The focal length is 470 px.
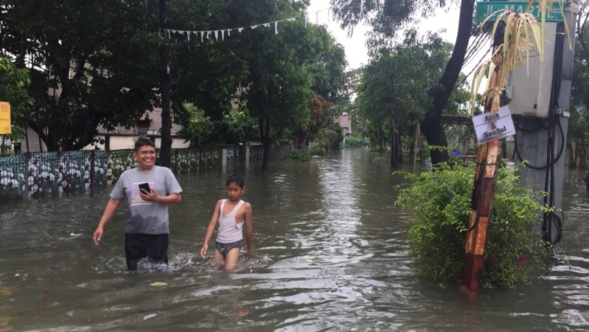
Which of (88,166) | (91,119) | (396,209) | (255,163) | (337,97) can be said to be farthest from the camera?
(337,97)

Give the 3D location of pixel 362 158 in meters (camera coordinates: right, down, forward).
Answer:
(6.57, -0.69, 45.62)

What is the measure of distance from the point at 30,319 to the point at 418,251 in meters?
3.91

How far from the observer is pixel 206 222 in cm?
974

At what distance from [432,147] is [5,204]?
9730 millimetres

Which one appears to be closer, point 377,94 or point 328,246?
point 328,246

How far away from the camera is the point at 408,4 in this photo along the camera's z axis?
11422 millimetres

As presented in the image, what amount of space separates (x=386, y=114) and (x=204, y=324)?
1586 cm

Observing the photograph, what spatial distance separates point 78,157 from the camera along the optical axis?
530 inches

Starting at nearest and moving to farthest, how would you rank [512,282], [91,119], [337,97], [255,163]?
1. [512,282]
2. [91,119]
3. [255,163]
4. [337,97]

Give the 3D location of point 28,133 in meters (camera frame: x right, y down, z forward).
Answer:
(-12.88, -1.59, 22.81)

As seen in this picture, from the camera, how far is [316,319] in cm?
431

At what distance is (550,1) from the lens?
439 cm

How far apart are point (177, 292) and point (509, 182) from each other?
370 centimetres

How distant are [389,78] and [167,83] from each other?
23.8 ft

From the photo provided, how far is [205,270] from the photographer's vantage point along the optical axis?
19.0ft

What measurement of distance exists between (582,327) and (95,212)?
9.45 meters

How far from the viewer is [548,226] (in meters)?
6.11

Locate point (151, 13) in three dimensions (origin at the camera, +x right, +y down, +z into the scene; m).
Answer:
(-4.02, -4.28, 13.28)

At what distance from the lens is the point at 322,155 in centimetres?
5225

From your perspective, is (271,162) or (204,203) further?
(271,162)

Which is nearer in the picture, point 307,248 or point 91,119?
point 307,248

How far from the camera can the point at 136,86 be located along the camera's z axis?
16.4 meters
